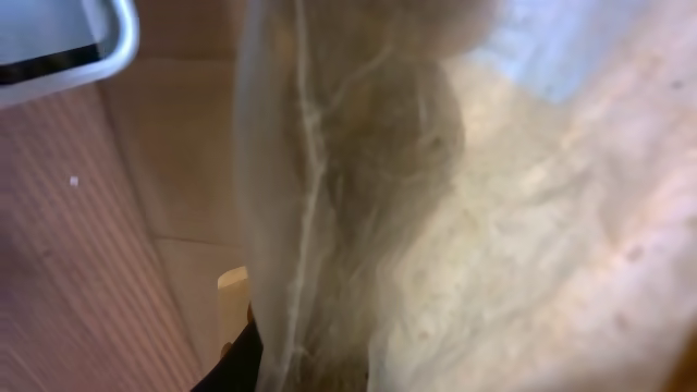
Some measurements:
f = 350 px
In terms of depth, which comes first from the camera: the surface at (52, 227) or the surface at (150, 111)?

The surface at (52, 227)

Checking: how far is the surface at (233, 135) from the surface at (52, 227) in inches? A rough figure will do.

Roughly 5 in

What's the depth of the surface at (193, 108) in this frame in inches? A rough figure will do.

Roughly 10 in

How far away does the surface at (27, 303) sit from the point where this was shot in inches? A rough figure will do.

Roughly 8 in

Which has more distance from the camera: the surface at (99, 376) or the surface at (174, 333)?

The surface at (174, 333)

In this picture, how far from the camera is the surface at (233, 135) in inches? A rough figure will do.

Roughly 10 in

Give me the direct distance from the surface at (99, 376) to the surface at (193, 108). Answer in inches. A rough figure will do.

Roughly 8 in

